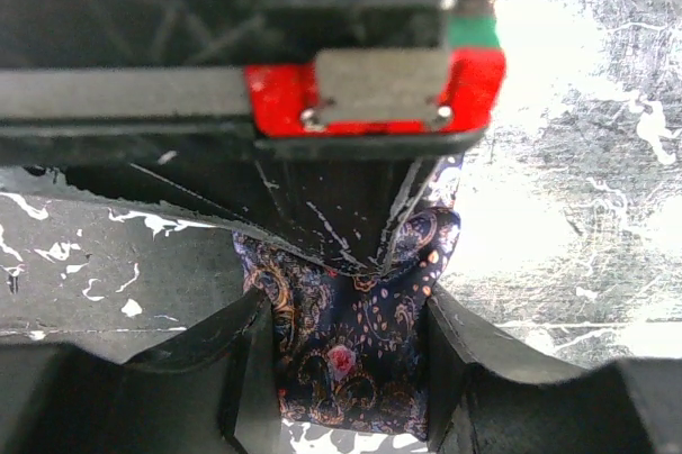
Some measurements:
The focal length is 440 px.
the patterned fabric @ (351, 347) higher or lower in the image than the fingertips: Lower.
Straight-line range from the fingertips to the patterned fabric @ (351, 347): 1.4 inches.
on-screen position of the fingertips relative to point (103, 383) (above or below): Above.
